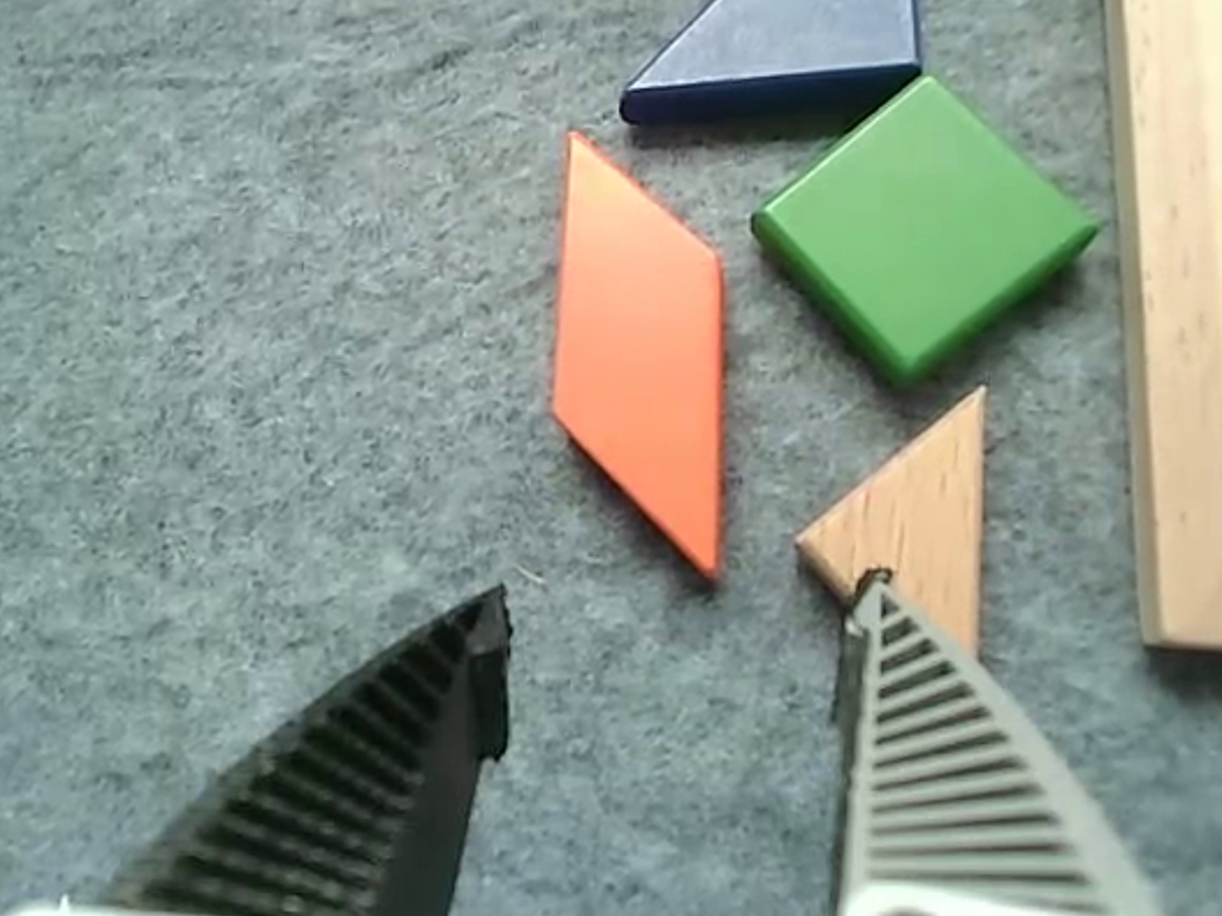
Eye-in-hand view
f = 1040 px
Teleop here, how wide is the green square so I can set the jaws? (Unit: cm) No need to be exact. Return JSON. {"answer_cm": 4}
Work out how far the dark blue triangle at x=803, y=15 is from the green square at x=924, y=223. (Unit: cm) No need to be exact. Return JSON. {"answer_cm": 4}
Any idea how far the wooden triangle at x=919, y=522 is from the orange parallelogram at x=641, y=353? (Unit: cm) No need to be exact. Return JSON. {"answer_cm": 5}
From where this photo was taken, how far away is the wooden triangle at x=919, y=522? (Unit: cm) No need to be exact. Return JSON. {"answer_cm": 15}
